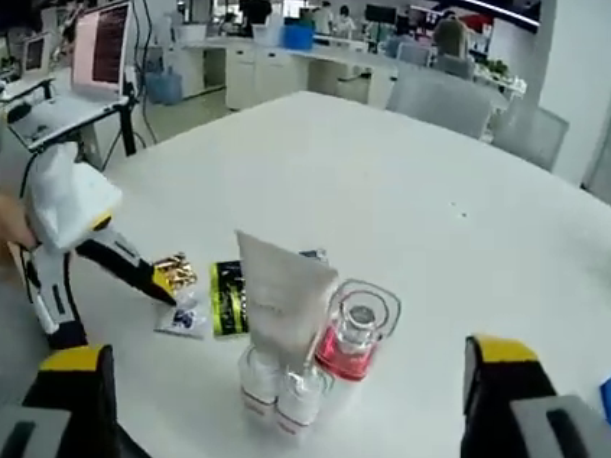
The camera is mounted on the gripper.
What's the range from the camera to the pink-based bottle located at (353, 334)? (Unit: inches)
6.3 inches.

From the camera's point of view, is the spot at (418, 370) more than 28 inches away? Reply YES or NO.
NO.

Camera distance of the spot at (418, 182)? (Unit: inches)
24.5 inches.

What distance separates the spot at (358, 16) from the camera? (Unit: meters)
4.409 meters.

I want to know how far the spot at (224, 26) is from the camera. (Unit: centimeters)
347.6 centimeters.

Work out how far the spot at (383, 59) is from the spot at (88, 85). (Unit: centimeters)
280.3 centimeters.

